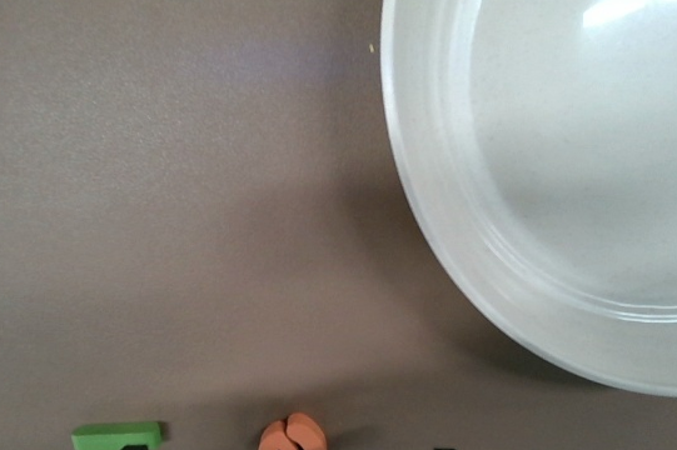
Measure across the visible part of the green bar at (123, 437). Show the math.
Physical size ≈ 3.3 cm
Edge pixels: (73, 439), (160, 436)
Apparent size = √((160 − 73)² + (439 − 436)²) = 87 px
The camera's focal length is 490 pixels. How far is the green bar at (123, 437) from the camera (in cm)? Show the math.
Distance = focal length × physical size / apparent size = 490 × 3.3 / 87 = 18.6 cm
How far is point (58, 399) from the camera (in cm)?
18.1
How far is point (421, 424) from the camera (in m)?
0.179
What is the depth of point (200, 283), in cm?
16.9
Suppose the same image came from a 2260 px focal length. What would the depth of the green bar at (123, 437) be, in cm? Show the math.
Distance = focal length × physical size / apparent size = 2260 × 3.3 / 87 = 85.7 cm
